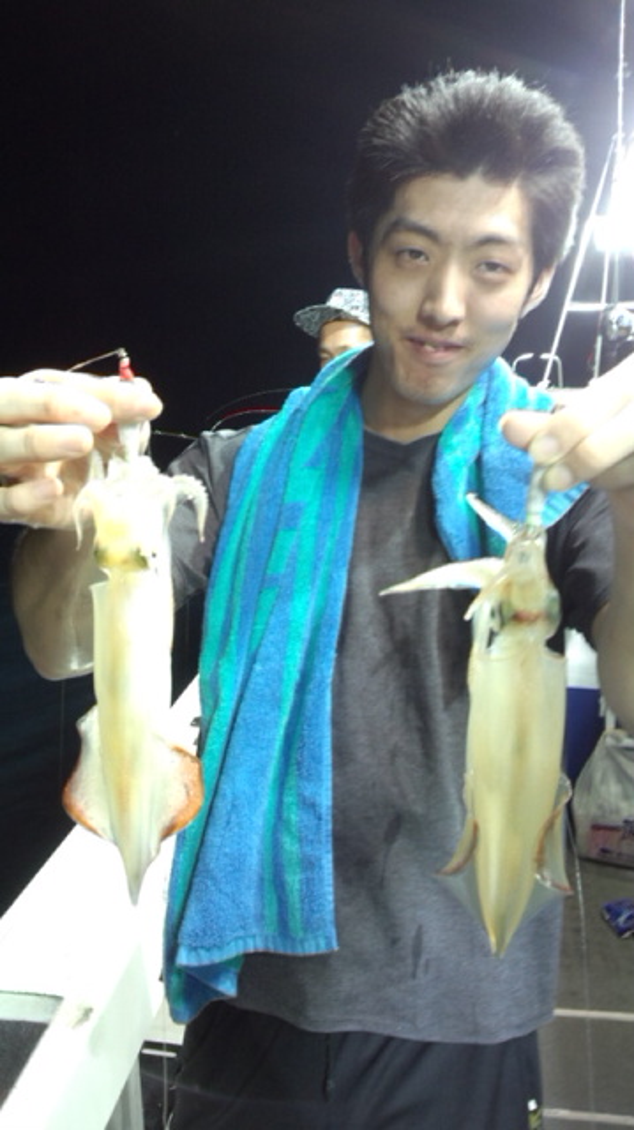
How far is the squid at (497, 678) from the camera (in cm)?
45.7
